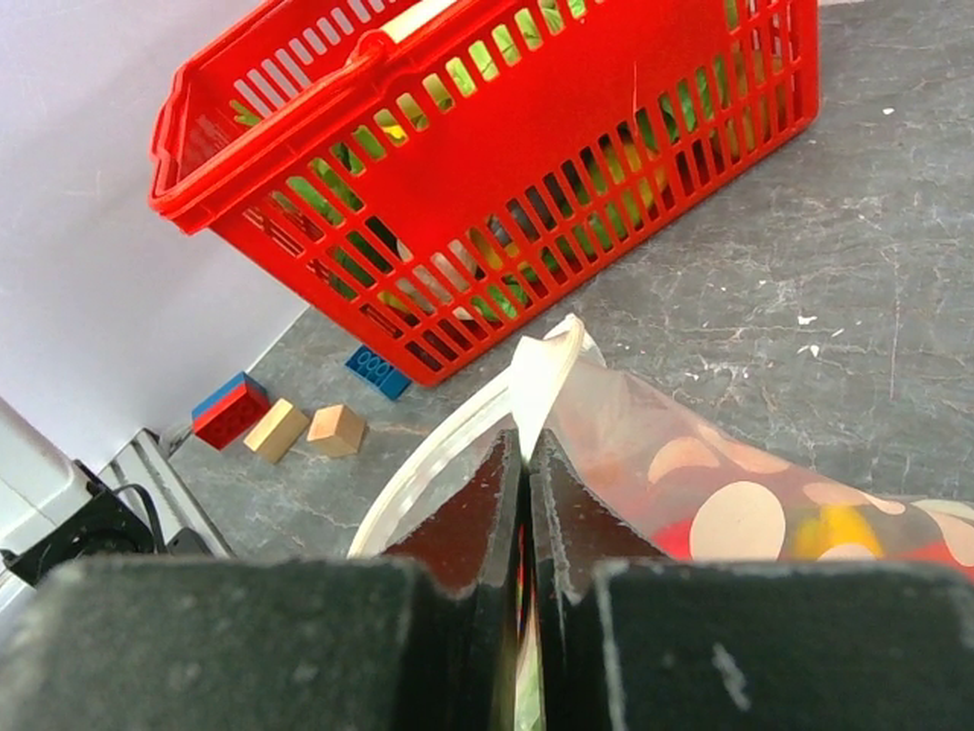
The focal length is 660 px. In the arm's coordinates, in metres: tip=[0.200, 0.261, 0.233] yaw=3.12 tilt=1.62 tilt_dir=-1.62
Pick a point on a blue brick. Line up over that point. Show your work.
Blue brick: pixel (390, 376)
Where the gripper would land: (750, 703)
Gap right in the picture ≈ -0.228 m
Gap up in the picture ≈ 0.272 m
Picture right, in the arm's axes = (cos(yaw), sin(yaw)) = (cos(3.12), sin(3.12)) = (-1.000, 0.022)
Picture up, in the arm's axes = (-sin(yaw), cos(yaw)) = (-0.022, -1.000)
Move = gap right × picture right + gap up × picture up = -0.228 × (-1.000, 0.022) + 0.272 × (-0.022, -1.000) = (0.222, -0.277) m
New position = tip + move = (0.200, 0.261) + (0.222, -0.277) = (0.422, -0.016) m
Length of the move = √(0.222² + (-0.277)²) = 0.355 m
Lined up already (within 0.02 m)? 0.355 ≥ 0.02, so no
